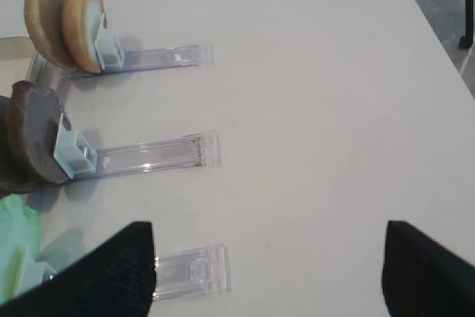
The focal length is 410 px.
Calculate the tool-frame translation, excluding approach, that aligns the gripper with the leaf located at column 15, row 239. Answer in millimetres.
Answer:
165 to the left; 76 down
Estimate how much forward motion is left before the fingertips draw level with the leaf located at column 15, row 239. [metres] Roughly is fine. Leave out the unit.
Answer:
0.13
